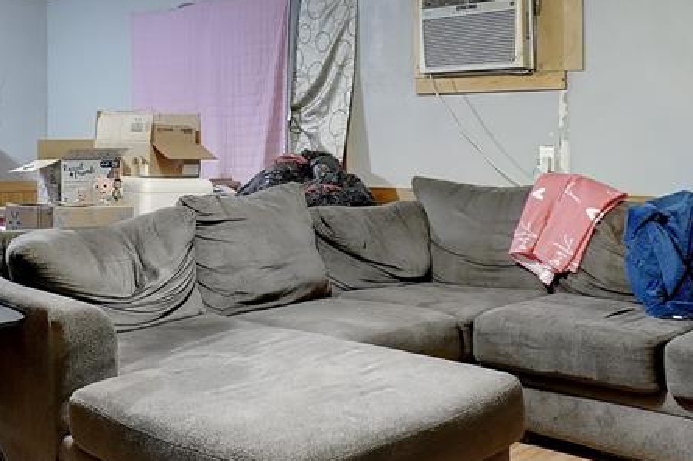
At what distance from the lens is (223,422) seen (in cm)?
185

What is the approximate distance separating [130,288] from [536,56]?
2344 millimetres

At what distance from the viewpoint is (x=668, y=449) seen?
9.68ft

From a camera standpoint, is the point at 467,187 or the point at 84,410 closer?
the point at 84,410

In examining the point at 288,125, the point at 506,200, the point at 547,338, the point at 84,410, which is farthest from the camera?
the point at 288,125

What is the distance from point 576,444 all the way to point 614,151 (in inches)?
55.7

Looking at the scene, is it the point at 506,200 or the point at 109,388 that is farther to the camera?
the point at 506,200

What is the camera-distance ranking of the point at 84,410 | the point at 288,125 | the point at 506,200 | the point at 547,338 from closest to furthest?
the point at 84,410
the point at 547,338
the point at 506,200
the point at 288,125

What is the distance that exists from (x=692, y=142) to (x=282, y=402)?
2526 millimetres

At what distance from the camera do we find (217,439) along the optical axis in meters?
1.79

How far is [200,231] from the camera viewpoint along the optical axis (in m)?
3.24

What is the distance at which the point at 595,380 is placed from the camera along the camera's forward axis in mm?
3058

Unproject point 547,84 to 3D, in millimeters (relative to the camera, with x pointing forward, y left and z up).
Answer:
(4143, -920, 687)

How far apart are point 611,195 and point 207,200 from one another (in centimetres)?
169

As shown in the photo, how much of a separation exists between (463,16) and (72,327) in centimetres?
280

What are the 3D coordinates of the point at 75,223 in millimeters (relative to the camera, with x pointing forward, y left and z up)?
(3756, 1244, 31)

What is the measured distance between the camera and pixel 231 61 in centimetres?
533

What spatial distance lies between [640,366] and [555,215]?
976 millimetres

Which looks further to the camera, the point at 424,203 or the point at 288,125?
the point at 288,125

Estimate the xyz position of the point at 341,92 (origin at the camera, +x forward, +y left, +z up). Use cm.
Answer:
(485, 4, 79)

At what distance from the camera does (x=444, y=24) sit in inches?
172

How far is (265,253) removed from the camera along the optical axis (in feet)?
11.0

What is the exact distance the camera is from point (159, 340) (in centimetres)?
267
